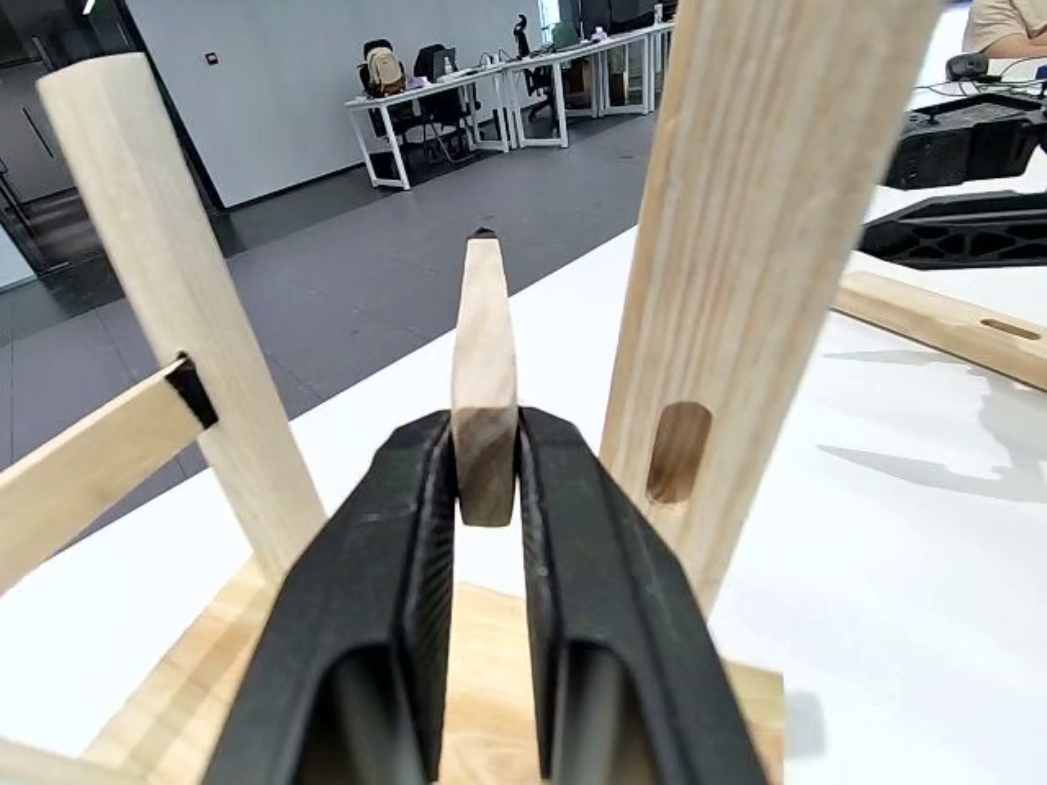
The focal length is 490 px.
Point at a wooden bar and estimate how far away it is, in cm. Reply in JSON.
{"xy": [787, 90], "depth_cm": 7.1}
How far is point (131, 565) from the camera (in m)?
0.32
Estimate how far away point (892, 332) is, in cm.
35.6
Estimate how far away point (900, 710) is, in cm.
17.4
